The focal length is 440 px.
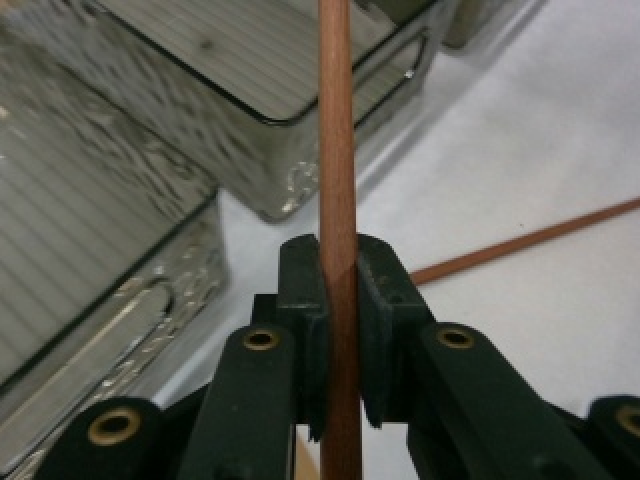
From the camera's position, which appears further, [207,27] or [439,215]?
[207,27]

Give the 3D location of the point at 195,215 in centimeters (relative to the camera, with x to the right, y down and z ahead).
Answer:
(-4.1, -0.8, 14.0)

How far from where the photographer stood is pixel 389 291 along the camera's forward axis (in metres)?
0.08

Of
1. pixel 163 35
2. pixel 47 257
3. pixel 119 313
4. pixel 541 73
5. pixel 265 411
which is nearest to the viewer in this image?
pixel 265 411

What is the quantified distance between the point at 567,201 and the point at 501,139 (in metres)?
0.05

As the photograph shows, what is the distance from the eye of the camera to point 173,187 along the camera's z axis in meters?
0.18

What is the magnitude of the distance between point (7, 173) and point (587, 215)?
0.32 m

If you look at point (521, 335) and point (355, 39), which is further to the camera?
point (355, 39)

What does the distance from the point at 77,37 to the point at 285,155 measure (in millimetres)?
145

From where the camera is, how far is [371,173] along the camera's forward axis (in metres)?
0.25

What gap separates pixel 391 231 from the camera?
234 mm

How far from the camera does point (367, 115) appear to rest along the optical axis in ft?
0.76

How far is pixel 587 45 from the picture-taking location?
331 mm

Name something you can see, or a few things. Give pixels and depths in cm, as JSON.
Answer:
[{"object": "brown wooden chopstick", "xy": [337, 121], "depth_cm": 10.6}]

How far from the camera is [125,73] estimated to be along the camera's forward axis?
21.4cm

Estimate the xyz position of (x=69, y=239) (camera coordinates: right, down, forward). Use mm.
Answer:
(-126, 0, 211)

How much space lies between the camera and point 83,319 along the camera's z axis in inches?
4.69

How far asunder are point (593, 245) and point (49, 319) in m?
0.28
